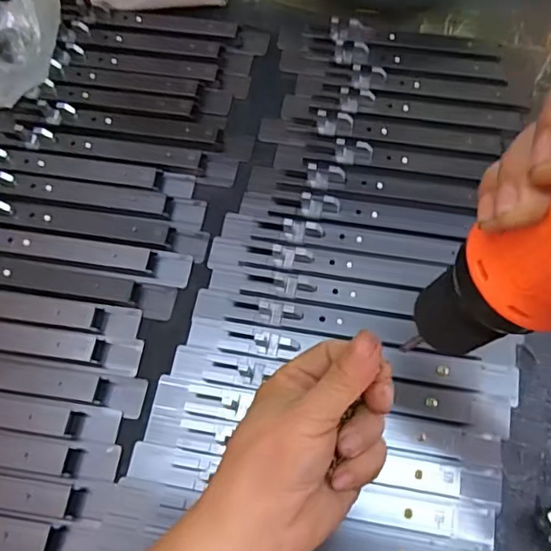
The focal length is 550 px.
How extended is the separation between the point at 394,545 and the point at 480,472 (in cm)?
7.0

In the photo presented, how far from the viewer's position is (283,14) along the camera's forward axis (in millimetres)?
502

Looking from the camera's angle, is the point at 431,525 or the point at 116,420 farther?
the point at 116,420

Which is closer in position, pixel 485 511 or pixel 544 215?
pixel 544 215

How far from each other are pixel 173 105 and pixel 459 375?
0.307 meters

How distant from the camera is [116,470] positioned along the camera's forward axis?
1.134 feet

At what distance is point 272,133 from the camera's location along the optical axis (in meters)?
0.451

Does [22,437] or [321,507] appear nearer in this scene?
[321,507]

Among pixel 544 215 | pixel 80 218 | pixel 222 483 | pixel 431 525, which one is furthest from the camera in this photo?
pixel 80 218

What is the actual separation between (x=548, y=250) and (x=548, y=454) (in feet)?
0.789

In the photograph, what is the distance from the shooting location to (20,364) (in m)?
0.372

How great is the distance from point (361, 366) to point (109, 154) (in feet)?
0.939

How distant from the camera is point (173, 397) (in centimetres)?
36.6

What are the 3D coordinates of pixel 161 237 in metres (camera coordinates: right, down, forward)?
(-0.082, -0.028, 0.404)

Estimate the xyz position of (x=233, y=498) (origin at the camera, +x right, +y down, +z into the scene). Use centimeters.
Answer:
(-1.8, 9.8, 24.8)

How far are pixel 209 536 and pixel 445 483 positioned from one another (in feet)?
0.480

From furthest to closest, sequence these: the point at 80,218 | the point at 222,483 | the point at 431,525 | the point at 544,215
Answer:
the point at 80,218 > the point at 431,525 > the point at 222,483 > the point at 544,215

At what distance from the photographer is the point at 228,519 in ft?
0.803

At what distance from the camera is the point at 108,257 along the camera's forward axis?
397 millimetres

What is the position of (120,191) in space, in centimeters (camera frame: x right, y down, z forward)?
(-11.7, -6.5, 42.4)

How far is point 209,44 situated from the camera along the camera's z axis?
487 millimetres

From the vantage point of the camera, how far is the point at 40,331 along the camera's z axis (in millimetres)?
383

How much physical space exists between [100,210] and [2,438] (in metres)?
0.167
